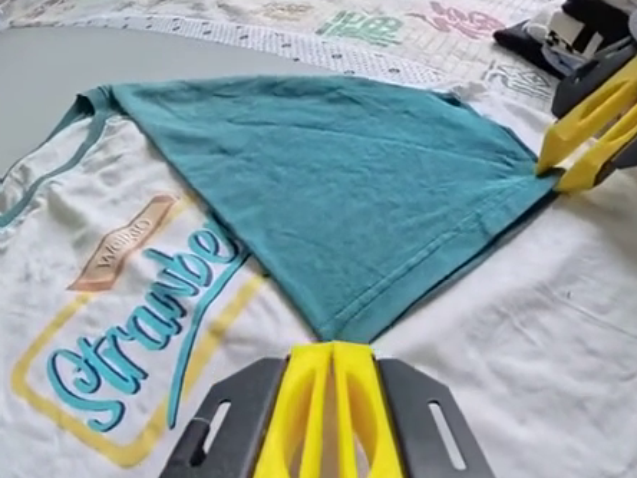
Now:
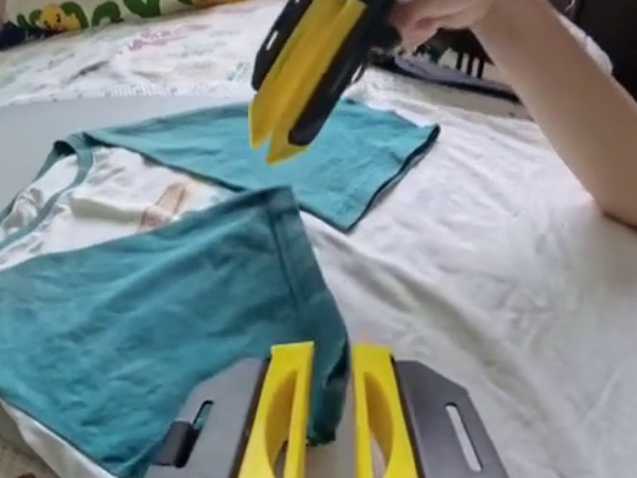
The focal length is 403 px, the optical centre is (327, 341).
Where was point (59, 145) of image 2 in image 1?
[81, 101]
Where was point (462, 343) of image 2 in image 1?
out of view
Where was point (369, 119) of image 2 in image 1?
[466, 140]
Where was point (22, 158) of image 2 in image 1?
[53, 104]
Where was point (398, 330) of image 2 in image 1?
out of view
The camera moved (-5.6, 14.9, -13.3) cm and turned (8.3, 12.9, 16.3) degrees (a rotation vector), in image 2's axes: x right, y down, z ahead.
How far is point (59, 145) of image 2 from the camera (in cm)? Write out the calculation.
Same point in image 1: (81, 101)
Lens distortion: too large to triangulate
Depth by eye: about 46.6 cm
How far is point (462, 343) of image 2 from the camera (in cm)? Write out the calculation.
Same point in image 1: out of view, so can't triangulate
Depth by eye: about 28.8 cm
